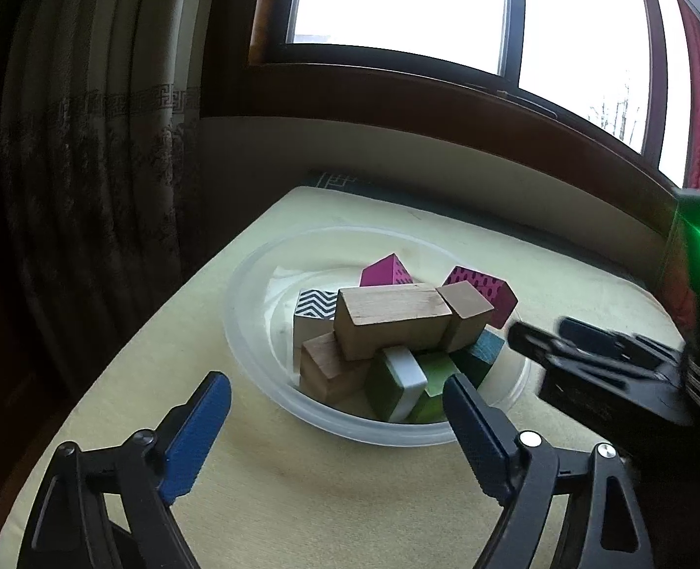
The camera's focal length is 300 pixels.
Operator: How far off is the spot at 272,295 from the spot at 287,299 (meters)?
Robot: 0.013 m
Operator: How far off is the spot at 331,402 from the spot at 471,181?
[1] 0.245 m [2] 0.507 m
Robot: [2]
Operator: How far off is the spot at 351,537 from the spot at 177,227?
[1] 0.625 m [2] 0.134 m [3] 1.347 m [4] 0.290 m
Robot: [1]
Operator: Say the depth of the spot at 272,295.
[1] 0.233 m [2] 0.156 m [3] 0.349 m
Robot: [1]
Operator: what is distance of the spot at 471,181 to the camera
[1] 1.214 m [2] 0.521 m [3] 0.795 m
Robot: [2]
Operator: Give me the depth of the spot at 351,537.
[1] 0.104 m [2] 0.066 m [3] 0.043 m
Robot: [1]
Operator: Which one's further back, the spot at 128,204 or the spot at 287,299?
[1] the spot at 287,299 [2] the spot at 128,204
Robot: [2]
Operator: Would the spot at 331,402 be farther from the viewpoint than the spot at 177,227?
[1] No [2] Yes
Robot: [1]
